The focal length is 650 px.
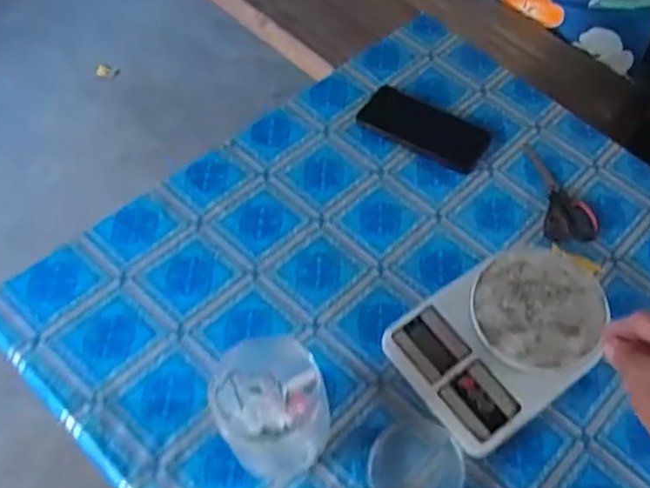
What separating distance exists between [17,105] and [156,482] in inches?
48.87

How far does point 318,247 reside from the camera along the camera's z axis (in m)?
0.751

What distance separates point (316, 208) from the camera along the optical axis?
2.559 feet

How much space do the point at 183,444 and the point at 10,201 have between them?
3.665ft

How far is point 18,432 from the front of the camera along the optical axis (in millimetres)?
1395

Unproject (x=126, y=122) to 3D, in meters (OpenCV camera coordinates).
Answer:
(-0.459, -0.292, 1.696)

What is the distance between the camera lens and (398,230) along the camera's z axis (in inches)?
29.65

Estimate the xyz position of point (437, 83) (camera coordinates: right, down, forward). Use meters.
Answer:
(0.154, -0.216, 0.865)

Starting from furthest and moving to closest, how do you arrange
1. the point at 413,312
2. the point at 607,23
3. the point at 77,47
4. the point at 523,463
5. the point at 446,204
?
the point at 77,47 → the point at 607,23 → the point at 446,204 → the point at 413,312 → the point at 523,463

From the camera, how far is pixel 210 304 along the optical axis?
0.726 m

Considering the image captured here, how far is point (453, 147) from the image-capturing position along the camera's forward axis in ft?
3.543

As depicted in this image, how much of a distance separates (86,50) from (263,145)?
1167 millimetres

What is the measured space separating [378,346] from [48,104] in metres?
1.265

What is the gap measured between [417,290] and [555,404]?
191 millimetres

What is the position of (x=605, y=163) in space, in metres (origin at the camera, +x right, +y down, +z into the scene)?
(0.357, -0.104, 0.778)

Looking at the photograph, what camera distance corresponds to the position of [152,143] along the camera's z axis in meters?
1.691

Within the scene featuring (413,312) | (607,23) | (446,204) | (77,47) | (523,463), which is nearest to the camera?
(523,463)

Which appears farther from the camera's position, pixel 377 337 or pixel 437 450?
pixel 377 337

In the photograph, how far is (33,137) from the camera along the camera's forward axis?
160.5 centimetres

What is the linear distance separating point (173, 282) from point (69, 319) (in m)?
0.105

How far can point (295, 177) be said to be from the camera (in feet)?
2.648

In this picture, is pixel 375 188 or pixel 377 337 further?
pixel 375 188
